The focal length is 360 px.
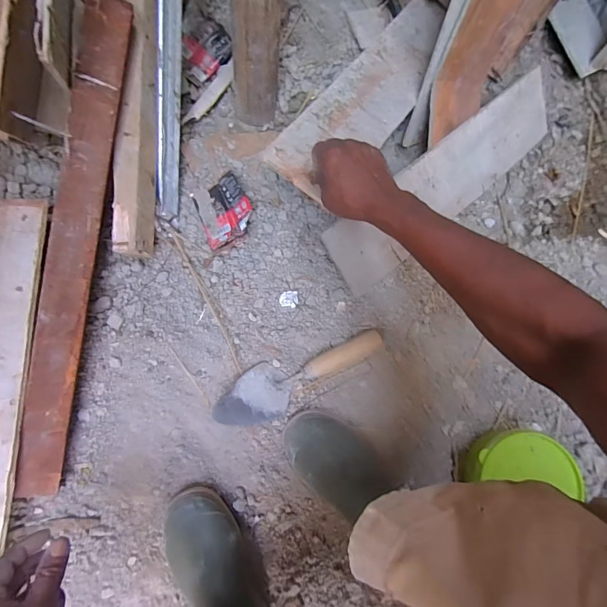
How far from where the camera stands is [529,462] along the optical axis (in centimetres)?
56.0

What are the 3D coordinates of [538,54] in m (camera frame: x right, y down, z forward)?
(0.460, -0.487, 0.714)

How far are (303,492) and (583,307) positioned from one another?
0.47m

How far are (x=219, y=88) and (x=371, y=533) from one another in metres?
0.65

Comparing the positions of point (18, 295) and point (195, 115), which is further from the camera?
point (195, 115)

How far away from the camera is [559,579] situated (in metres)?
0.15

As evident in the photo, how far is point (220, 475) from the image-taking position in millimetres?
565

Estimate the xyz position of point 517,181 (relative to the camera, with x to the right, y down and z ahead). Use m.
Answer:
(0.406, -0.230, 0.687)

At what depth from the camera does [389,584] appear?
0.626 ft

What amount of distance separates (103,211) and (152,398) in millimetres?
284

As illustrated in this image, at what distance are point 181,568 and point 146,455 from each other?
0.541 feet

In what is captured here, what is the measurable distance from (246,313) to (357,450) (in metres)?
0.29

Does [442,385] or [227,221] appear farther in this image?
[442,385]

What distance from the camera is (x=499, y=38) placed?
53.6 centimetres

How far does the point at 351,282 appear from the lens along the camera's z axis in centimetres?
58.5

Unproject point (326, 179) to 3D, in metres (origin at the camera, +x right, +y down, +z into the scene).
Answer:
(0.027, -0.145, 0.425)

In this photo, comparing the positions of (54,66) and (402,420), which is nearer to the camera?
(54,66)

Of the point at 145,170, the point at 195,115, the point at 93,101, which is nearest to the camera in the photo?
the point at 93,101

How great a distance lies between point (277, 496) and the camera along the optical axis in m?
0.57

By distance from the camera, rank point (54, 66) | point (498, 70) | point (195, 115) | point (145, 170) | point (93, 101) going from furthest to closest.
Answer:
1. point (498, 70)
2. point (195, 115)
3. point (145, 170)
4. point (93, 101)
5. point (54, 66)

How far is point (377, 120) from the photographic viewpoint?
21.64 inches

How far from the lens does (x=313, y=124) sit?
0.53m

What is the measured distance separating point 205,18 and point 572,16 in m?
0.67
